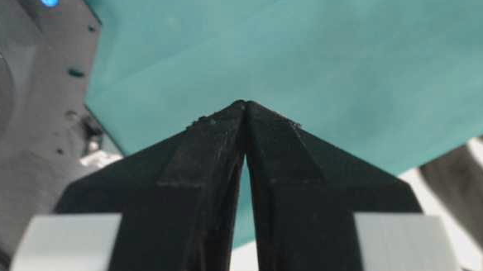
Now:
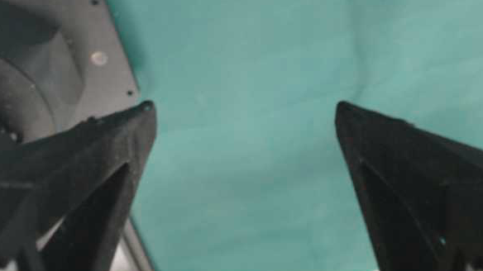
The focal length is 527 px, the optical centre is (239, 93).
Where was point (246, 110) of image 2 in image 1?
[223, 23]
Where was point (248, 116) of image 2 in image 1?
[227, 30]
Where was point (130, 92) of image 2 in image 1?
[92, 28]
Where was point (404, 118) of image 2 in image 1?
out of view
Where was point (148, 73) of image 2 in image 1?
[107, 6]
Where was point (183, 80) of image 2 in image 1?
[146, 5]
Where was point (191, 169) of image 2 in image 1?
[185, 104]
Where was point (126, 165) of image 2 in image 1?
on the gripper
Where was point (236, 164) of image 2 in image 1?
[230, 87]
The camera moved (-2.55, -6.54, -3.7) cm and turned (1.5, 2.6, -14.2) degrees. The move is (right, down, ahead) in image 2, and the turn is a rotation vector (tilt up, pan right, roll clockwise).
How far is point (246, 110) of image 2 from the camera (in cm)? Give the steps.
In image 1: (223, 23)
Lens distortion: small
Corrected for the turn = (223, 23) rotated by (-1.5, -2.6, 14.2) degrees = (215, 32)
Parallax in y = 32 − 110 = -78 px
Pixels from centre = 32 − 93 = -61 px
Depth = (focal length × move down − pixels from centre × move ahead) / parallax = (527 × (-6.54) − (-61) × (-3.7)) / (-78) = (-3446.58 − 225.7) / (-78) = -3672.28 / (-78) = 47.1 cm
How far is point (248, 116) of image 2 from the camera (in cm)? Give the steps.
In image 1: (227, 30)
Lens distortion: small
Corrected for the turn = (227, 30) rotated by (-1.5, -2.6, 14.2) degrees = (217, 40)
Parallax in y = 40 − 116 = -76 px
Pixels from centre = 40 − 93 = -53 px
Depth = (focal length × move down − pixels from centre × move ahead) / parallax = (527 × (-6.54) − (-53) × (-3.7)) / (-76) = (-3446.58 − 196.1) / (-76) = -3642.68 / (-76) = 47.9 cm
